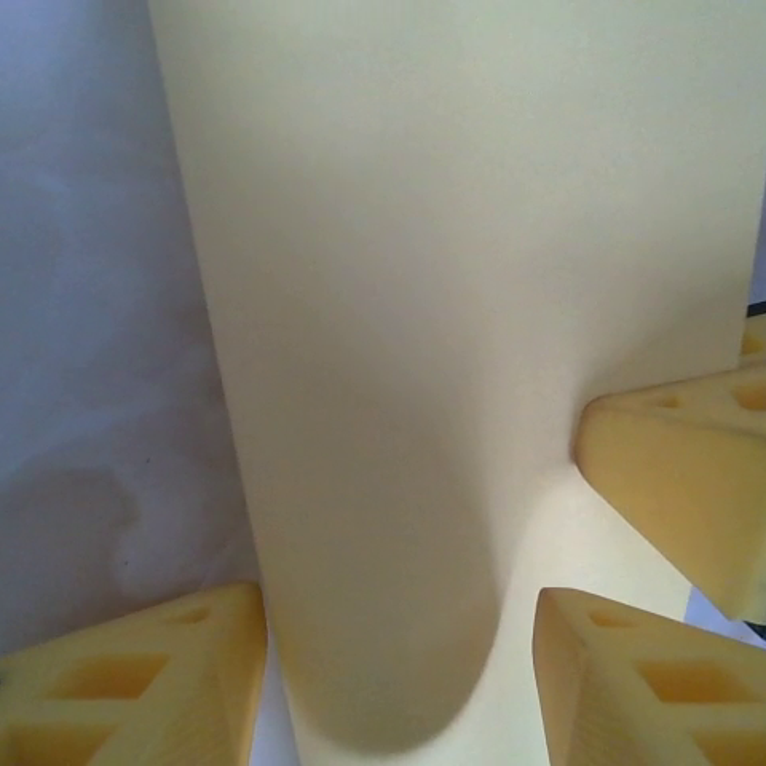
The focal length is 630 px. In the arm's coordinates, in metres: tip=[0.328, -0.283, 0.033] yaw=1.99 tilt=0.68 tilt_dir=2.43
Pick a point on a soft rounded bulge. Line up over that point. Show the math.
Soft rounded bulge: at (406, 481)
Going straight down, the gripper lands at: (387, 607)
Error right in the picture: about 0.002 m
Error up in the picture: about 0.021 m
Picture right, in the arm's axes = (cos(yaw), sin(yaw)) = (cos(1.99), sin(1.99)) = (-0.407, 0.913)
Picture up, in the arm's axes = (-sin(yaw), cos(yaw)) = (-0.913, -0.407)
Move = error right * picture right + error up * picture up = 0.002 * (-0.407, 0.913) + 0.021 * (-0.913, -0.407) = (-0.020, -0.007) m
Target = tip + move = (0.328, -0.283) + (-0.020, -0.007) = (0.308, -0.290) m
Length of the move = sqrt((-0.020)^2 + (-0.007)^2) = 0.021 m
Lined up before moving (within 0.02 m)? 0.021 >= 0.02, so no
